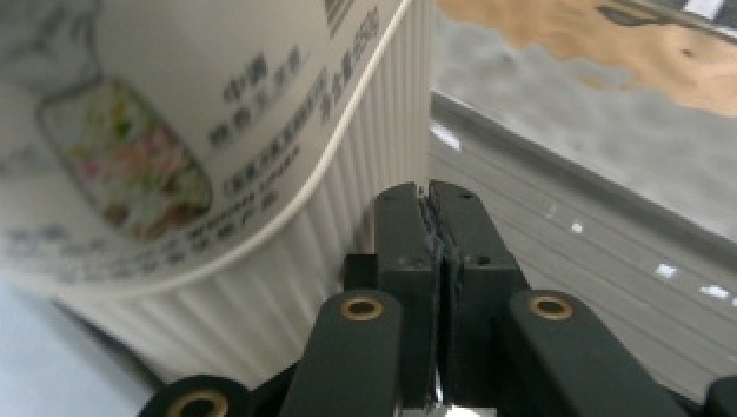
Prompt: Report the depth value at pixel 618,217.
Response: 18.9 cm.

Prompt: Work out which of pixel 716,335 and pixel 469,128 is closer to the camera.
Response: Pixel 716,335.

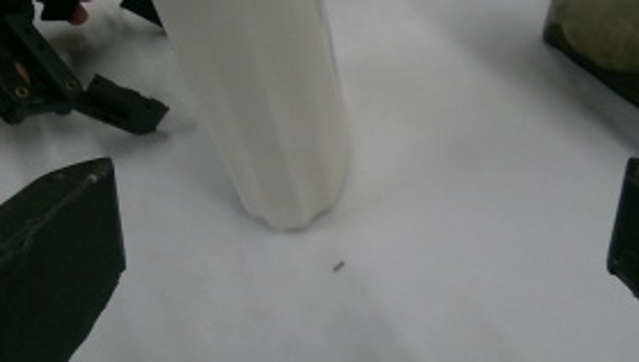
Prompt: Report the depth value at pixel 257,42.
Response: 15.0 cm.

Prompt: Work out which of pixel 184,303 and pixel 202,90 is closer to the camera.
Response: Pixel 202,90.

